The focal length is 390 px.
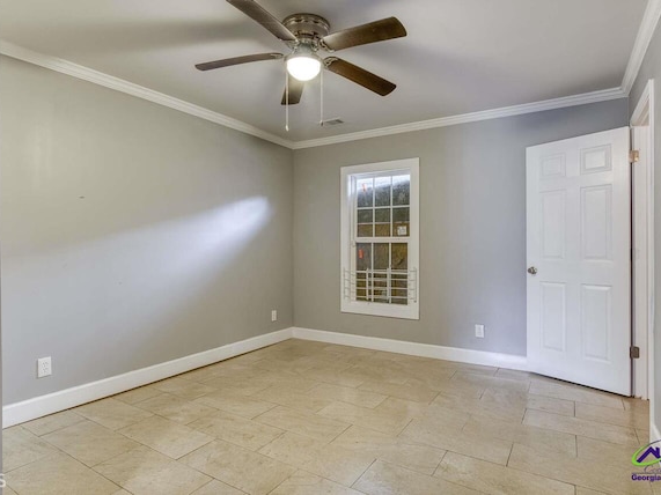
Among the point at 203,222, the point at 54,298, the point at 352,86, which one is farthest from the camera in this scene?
the point at 203,222

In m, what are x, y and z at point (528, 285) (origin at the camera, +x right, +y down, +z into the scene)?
(1.77, 0.34, 3.59)

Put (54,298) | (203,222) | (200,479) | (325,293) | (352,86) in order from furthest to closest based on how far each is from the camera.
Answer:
(325,293), (203,222), (352,86), (54,298), (200,479)

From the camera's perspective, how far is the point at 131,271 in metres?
3.13

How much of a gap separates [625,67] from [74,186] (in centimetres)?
404

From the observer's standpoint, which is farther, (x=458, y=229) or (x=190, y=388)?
(x=458, y=229)

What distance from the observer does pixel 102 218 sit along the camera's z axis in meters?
2.94

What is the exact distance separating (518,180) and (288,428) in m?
2.94

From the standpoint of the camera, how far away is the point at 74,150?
2.78m

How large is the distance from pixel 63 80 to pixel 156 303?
5.95 feet

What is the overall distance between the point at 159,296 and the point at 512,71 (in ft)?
10.9

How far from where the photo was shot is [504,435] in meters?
2.43

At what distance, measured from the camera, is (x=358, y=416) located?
268 cm

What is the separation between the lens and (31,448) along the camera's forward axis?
2.18 meters

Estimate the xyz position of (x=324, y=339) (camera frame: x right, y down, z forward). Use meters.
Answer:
(-0.07, 1.11, 4.77)

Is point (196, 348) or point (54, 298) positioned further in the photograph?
point (196, 348)

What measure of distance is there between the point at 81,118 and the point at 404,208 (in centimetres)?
310

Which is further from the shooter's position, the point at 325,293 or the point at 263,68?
the point at 325,293

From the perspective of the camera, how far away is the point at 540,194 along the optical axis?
3.50 m

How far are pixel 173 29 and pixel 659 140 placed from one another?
2.81 meters

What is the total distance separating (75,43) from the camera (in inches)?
96.4

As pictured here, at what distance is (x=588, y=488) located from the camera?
1.90 metres

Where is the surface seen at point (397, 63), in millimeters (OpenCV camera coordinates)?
(469, -1295, 2780)
